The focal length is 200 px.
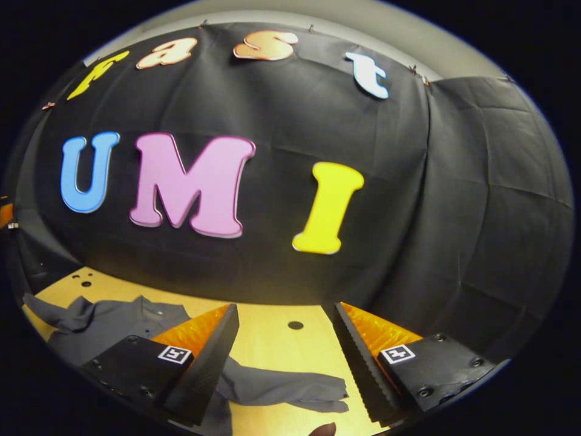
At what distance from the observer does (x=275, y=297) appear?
25.69 inches

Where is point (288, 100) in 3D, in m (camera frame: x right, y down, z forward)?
(-0.002, -0.389, 0.468)

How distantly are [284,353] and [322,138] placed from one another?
0.689 meters

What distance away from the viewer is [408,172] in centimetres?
61.7

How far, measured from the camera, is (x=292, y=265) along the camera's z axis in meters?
0.612

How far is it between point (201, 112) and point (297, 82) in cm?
30.7

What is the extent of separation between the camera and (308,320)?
1.913ft

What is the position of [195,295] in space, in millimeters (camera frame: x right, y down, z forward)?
(-345, 322, 596)

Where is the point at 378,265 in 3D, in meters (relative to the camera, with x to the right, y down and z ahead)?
(0.345, 0.207, 0.680)

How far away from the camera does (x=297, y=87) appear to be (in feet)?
1.519

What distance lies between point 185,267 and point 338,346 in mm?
553

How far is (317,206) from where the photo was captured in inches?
21.99

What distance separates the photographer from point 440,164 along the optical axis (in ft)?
1.908

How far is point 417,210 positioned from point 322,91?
23.73 inches

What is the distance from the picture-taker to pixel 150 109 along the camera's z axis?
388mm

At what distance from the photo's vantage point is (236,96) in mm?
436

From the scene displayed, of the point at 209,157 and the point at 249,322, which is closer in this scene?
the point at 209,157

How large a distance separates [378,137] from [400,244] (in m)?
0.461

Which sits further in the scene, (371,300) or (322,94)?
(371,300)

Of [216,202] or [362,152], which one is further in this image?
[362,152]

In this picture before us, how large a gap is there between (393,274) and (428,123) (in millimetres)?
774
